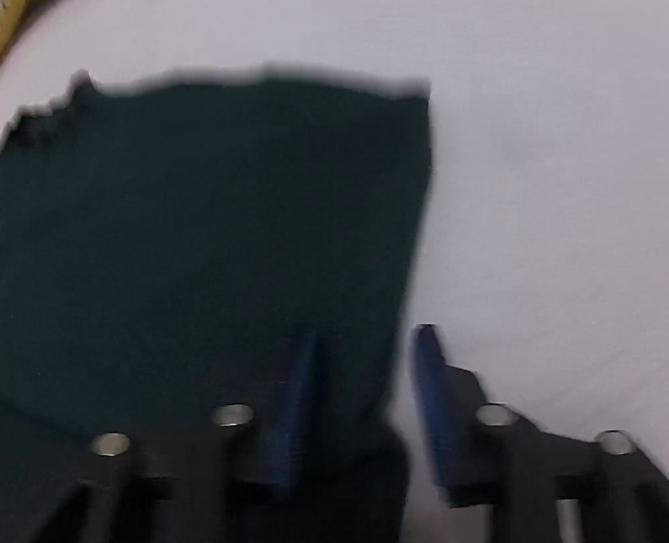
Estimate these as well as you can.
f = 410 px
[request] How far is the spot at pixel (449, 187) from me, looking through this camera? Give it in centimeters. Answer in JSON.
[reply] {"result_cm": 14.6}
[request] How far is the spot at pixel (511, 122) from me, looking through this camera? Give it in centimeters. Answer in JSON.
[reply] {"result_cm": 14.9}
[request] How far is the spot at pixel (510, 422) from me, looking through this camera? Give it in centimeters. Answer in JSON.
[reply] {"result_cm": 7.7}
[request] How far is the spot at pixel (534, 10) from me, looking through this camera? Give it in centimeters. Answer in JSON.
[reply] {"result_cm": 16.8}
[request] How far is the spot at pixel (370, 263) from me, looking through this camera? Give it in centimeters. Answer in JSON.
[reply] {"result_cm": 14.3}
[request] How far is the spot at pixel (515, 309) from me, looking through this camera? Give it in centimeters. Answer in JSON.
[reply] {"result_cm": 12.3}
